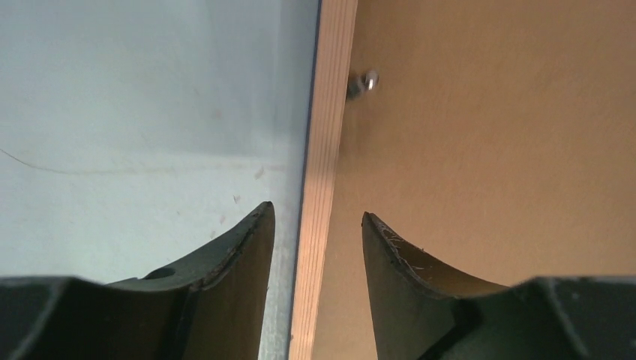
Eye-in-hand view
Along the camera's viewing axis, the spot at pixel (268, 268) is 13.3 centimeters out.
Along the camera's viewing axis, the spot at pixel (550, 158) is 18.9 centimeters out.
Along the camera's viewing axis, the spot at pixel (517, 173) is 19.0 centimeters out.
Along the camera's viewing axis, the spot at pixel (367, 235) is 12.7 centimeters out.
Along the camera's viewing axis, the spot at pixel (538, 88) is 17.3 centimeters out.
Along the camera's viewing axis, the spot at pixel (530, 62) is 16.8 centimeters out.
